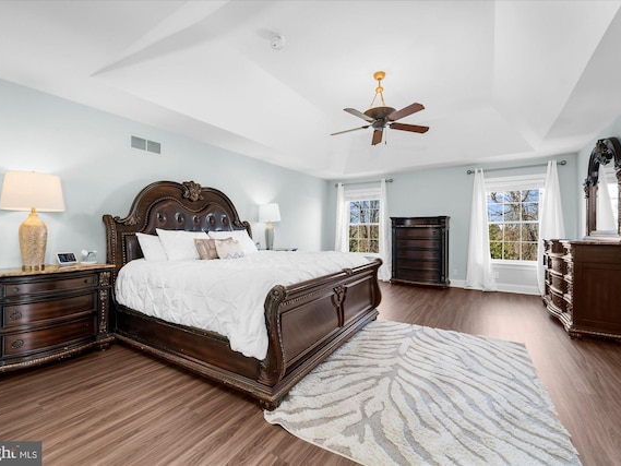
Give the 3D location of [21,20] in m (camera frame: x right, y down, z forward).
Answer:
(-2.14, -1.58, 2.16)

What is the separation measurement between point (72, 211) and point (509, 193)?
7.21 meters

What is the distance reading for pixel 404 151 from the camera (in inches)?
235

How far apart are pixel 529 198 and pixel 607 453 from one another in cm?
528

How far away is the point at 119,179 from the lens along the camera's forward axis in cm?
355

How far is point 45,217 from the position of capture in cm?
300

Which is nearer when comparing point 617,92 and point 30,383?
point 30,383

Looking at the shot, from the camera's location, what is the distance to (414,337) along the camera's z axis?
3190mm

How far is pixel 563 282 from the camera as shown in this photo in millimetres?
3582

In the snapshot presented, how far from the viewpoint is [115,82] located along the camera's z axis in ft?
9.39

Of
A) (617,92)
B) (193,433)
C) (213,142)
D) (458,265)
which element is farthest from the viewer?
(458,265)

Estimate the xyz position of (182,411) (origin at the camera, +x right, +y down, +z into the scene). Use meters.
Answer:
(-0.86, 1.21, 1.94)

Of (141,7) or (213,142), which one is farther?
(213,142)

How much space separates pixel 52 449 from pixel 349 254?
9.51ft

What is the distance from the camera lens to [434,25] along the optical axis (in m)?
2.67

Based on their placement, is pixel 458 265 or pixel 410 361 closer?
pixel 410 361

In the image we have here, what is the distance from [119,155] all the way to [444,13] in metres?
3.82

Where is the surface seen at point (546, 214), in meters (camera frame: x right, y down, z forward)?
(4.34, -0.34, 5.17)

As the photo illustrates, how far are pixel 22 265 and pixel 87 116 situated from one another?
174 centimetres

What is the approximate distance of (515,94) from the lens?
11.5ft

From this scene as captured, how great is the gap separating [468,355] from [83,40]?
439 cm

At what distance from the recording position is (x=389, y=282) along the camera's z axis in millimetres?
6627

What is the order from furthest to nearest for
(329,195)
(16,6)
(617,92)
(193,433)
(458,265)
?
(329,195) → (458,265) → (617,92) → (16,6) → (193,433)
